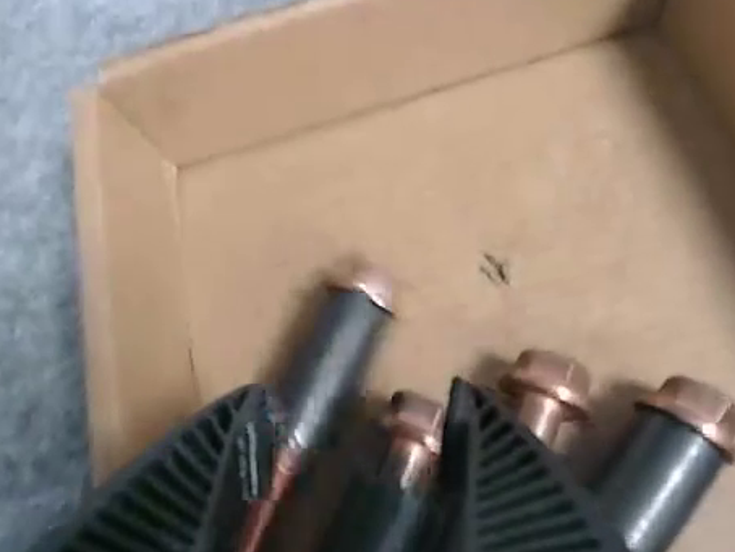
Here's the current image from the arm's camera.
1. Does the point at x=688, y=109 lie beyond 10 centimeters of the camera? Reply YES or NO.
YES
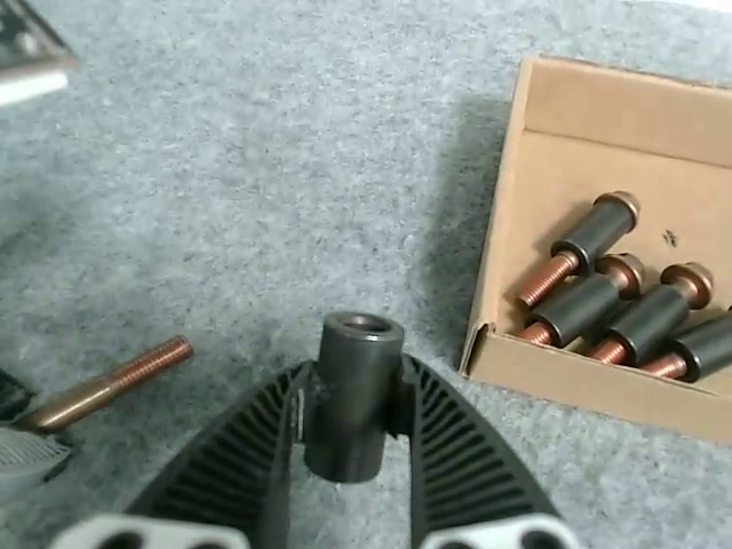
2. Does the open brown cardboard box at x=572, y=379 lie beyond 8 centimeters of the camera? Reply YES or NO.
YES
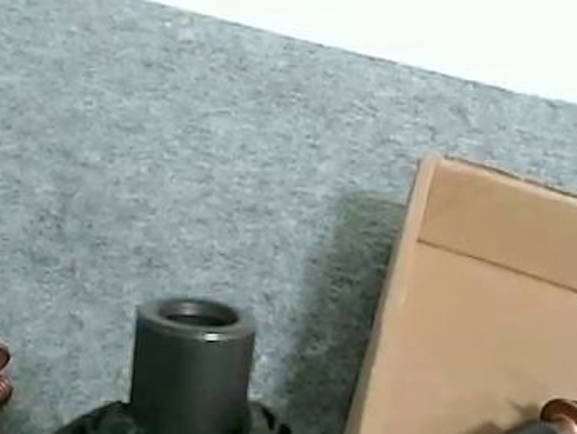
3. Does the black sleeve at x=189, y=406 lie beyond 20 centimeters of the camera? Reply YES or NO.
NO
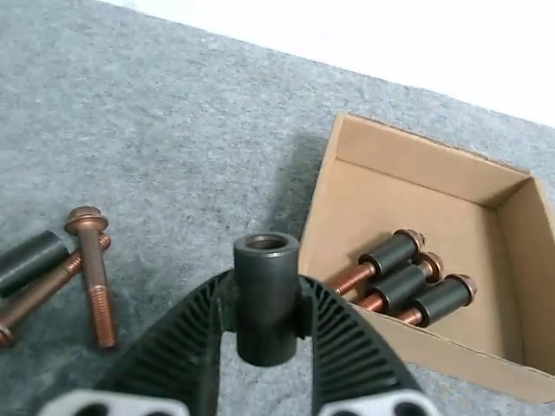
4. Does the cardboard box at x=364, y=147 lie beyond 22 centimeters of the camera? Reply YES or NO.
YES
